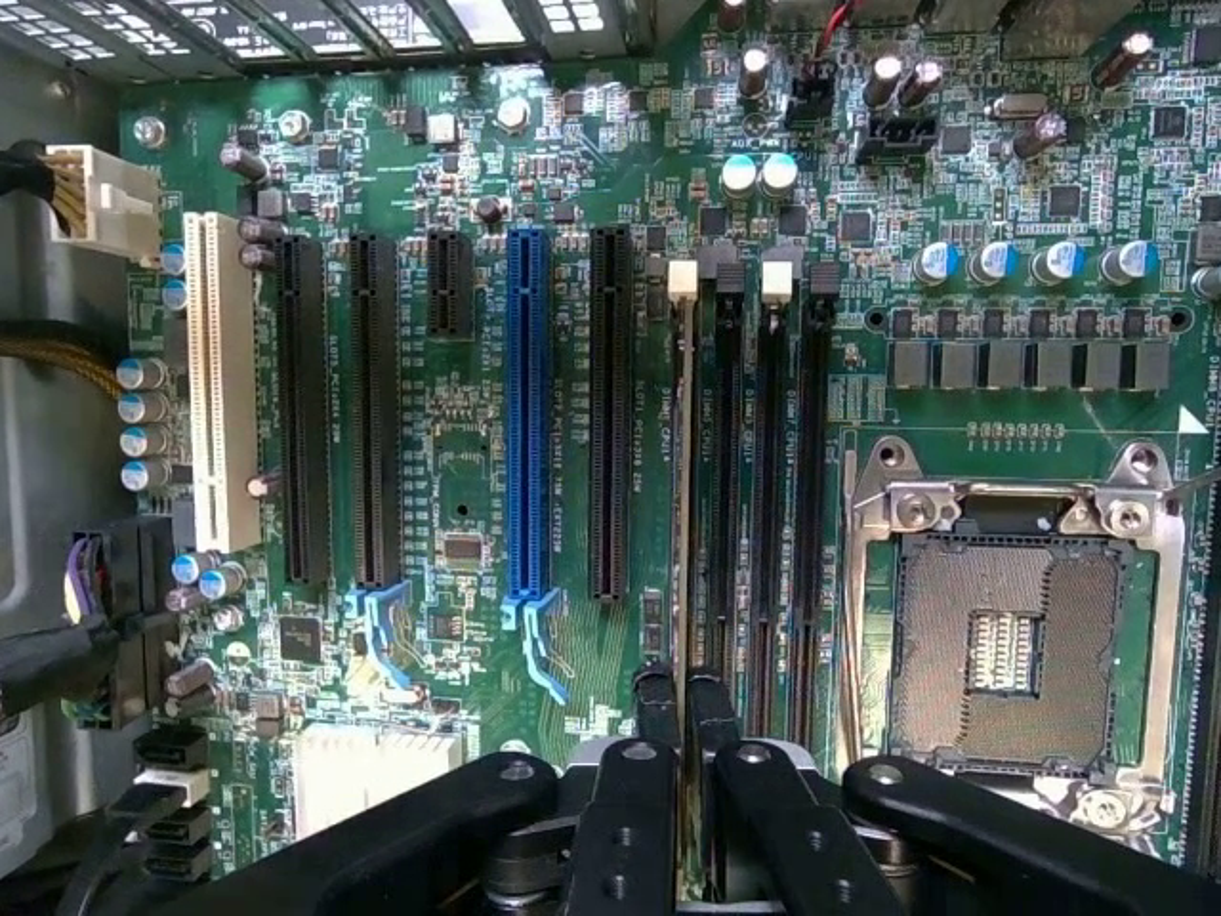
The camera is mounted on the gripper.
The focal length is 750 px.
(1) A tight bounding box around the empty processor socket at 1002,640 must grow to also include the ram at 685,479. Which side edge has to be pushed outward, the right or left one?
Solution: left
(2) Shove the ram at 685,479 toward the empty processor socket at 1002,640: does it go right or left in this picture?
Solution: right
